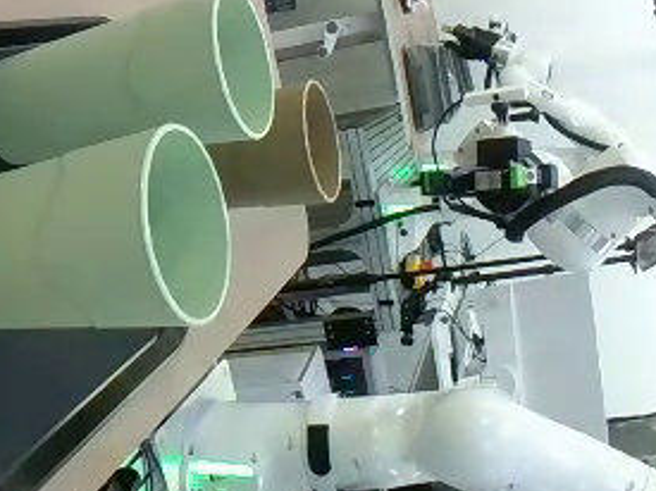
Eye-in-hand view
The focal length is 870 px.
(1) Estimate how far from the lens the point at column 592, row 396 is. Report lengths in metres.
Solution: 2.364 metres
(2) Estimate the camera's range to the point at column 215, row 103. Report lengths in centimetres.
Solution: 43.1 centimetres
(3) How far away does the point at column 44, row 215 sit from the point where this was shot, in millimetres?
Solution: 340 millimetres
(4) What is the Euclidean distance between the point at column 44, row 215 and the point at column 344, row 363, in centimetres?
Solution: 238.4 centimetres
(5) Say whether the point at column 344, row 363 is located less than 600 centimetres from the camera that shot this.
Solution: yes
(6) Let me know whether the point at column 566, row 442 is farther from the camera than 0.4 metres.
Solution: yes
